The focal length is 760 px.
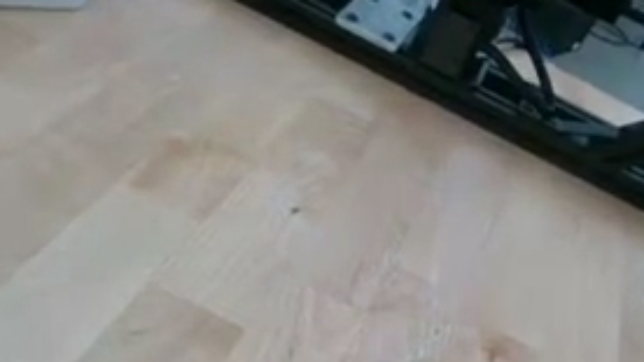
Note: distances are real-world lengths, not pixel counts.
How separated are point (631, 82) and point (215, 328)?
286.6 cm

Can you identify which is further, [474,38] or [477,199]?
[474,38]

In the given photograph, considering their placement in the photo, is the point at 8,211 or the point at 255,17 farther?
the point at 255,17

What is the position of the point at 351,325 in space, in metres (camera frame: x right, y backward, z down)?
(0.015, -0.364, 0.071)

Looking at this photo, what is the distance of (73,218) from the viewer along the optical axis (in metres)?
0.365

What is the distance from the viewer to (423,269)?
0.416 m

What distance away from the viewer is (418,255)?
424 millimetres

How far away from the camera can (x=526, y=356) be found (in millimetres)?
386

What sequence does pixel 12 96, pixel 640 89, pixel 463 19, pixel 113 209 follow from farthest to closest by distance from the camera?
pixel 640 89 > pixel 463 19 > pixel 12 96 > pixel 113 209

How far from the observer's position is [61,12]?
497 millimetres

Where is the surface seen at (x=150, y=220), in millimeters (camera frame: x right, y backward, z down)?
(-82, -379, 20)

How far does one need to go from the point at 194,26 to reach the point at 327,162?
146 millimetres

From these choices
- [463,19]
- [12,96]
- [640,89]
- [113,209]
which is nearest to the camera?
[113,209]

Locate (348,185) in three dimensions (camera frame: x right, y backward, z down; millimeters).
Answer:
(17, -454, 4)

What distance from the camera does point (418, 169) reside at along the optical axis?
0.494 m

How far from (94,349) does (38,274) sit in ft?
0.148

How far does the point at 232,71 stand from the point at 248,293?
19.5cm

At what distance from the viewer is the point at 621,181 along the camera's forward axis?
549mm

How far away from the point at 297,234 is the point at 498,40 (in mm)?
289

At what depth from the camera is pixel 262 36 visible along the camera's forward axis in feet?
1.837

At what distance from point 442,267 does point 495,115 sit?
17.9 centimetres

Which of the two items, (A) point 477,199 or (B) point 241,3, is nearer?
(A) point 477,199

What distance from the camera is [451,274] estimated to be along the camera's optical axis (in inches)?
16.52
